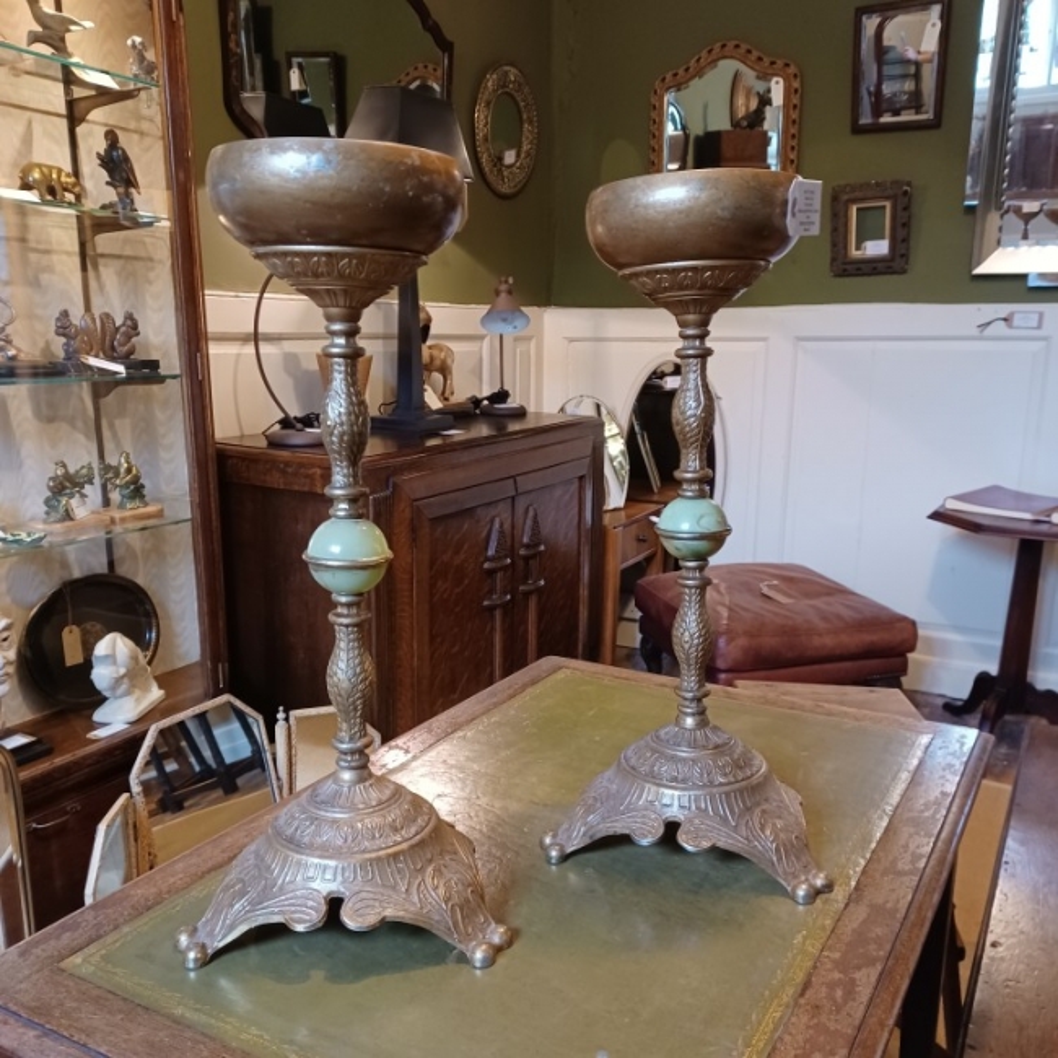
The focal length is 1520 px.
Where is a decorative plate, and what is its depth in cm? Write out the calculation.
Position in the image: (91, 624)
Endpoints: (33, 681), (139, 585)
Size in pixels = sqrt((139 - 33)^2 + (681 - 585)^2) = 143 px
Physical size ≈ 29.1 cm
Depth = focal length * physical size / size in pixels = 1520 * 29.1 / 143 = 309.3 cm
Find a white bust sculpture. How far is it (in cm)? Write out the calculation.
Position in the image: (122, 681)
Endpoints: (111, 632), (131, 721)
Size in pixels = sqrt((131 - 111)^2 + (721 - 632)^2) = 91 px
Physical size ≈ 18.3 cm
Depth = focal length * physical size / size in pixels = 1520 * 18.3 / 91 = 305.7 cm
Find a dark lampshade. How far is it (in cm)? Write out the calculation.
Position in the image: (409, 122)
Endpoints: (358, 103), (466, 147)
Size in pixels = sqrt((466 - 358)^2 + (147 - 103)^2) = 117 px
Physical size ≈ 26.5 cm
Depth = focal length * physical size / size in pixels = 1520 * 26.5 / 117 = 344.3 cm
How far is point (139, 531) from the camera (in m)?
3.14
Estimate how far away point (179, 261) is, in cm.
300.2
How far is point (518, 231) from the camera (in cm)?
492.4
